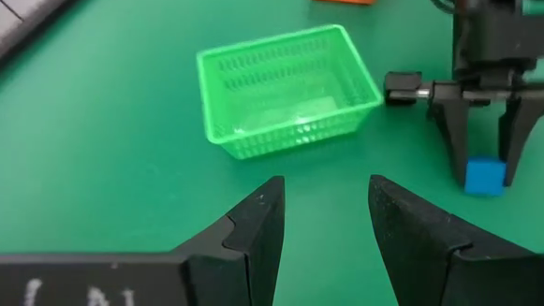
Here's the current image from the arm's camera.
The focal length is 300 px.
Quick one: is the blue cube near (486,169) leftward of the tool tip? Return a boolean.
false
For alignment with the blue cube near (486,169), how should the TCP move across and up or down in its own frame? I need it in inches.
right 5.9 in, then down 2.2 in
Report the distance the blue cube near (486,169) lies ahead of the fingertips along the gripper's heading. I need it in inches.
5.3 in
